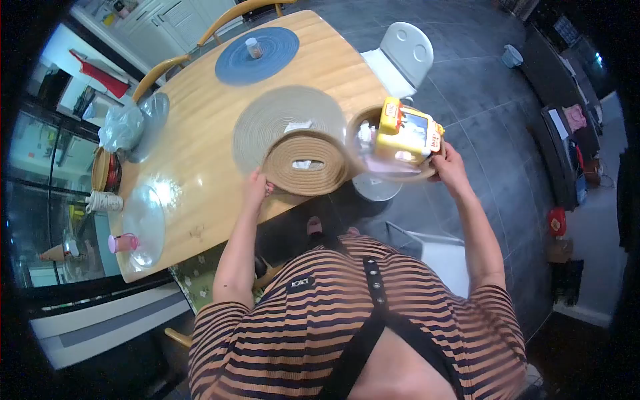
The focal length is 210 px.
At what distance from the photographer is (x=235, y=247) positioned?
0.376 m

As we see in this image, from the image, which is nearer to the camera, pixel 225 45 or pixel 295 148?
pixel 295 148

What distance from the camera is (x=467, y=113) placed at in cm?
116.2

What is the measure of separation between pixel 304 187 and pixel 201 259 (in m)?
0.701

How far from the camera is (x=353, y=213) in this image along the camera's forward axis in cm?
124.9

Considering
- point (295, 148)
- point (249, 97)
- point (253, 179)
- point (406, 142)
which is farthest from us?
point (249, 97)

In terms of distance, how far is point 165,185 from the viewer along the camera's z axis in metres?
0.603

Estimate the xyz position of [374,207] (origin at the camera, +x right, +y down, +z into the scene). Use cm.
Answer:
(34.1, 4.1, 127.1)

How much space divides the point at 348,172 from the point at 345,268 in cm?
31.2

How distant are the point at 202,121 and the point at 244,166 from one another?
26.4cm

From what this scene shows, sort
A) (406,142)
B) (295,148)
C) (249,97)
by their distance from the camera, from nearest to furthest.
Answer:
1. (406,142)
2. (295,148)
3. (249,97)

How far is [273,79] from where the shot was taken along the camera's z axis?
593mm

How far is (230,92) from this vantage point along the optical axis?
1.981 ft

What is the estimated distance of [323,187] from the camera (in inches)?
20.51

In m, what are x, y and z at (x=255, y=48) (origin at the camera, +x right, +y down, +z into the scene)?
(-0.238, -0.556, 0.570)

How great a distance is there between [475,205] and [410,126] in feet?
0.613

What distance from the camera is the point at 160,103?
0.635m

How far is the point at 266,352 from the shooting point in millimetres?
148

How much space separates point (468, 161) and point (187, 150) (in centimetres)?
165.6

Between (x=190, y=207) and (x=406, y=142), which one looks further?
(x=190, y=207)

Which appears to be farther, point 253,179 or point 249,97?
point 249,97

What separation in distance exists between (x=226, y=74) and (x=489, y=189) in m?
1.717

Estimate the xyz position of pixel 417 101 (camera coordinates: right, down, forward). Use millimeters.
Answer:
(725, -748, 1292)
